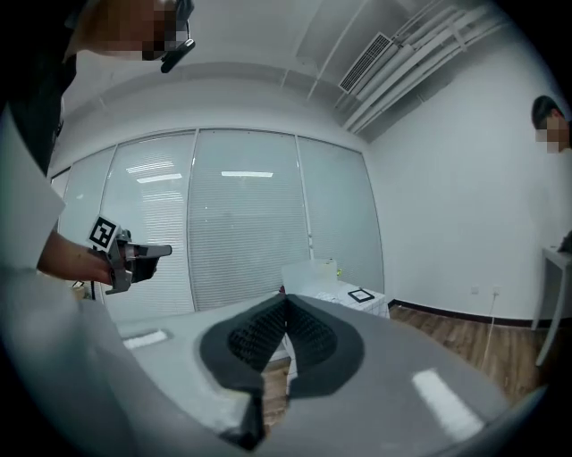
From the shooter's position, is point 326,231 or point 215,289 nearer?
point 215,289

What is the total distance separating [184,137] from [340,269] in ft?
7.073

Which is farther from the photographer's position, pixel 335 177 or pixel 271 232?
pixel 335 177

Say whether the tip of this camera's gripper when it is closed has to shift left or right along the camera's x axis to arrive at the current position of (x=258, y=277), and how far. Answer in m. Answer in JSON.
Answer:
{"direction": "left", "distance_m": 0.237}

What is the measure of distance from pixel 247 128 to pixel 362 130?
1.997m

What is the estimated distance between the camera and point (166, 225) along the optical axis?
36.01 inches

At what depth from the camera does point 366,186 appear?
1701 millimetres

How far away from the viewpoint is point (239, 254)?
1080mm

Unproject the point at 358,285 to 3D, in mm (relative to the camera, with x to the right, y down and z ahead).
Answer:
(842, 686, 1408)

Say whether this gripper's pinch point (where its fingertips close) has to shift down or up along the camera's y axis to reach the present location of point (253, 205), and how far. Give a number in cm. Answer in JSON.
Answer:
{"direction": "up", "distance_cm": 24.4}

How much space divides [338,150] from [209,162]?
1.586 meters

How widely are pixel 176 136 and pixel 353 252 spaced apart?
2321 mm

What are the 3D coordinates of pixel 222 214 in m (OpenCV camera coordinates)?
(-0.555, -0.106, 1.081)

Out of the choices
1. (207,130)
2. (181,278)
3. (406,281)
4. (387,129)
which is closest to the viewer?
(181,278)

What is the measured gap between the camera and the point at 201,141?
1.093 m

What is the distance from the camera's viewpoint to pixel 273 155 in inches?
51.94

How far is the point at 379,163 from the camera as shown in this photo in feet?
5.674

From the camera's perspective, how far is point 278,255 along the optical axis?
1.185 metres

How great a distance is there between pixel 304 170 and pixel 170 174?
52.77 inches

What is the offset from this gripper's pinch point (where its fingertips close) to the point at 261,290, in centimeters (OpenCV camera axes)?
(-21.6, 49.6, 98.4)

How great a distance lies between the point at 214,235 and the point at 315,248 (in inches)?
36.53

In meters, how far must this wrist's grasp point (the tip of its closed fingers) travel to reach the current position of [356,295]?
0.889

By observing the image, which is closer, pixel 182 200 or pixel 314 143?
pixel 182 200

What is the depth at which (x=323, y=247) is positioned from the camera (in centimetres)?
132.6

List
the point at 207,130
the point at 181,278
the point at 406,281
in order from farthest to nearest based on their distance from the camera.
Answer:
1. the point at 406,281
2. the point at 207,130
3. the point at 181,278

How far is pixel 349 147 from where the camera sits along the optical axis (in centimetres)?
169.8

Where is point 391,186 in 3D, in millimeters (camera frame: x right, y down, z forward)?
(1454, -559, 1561)
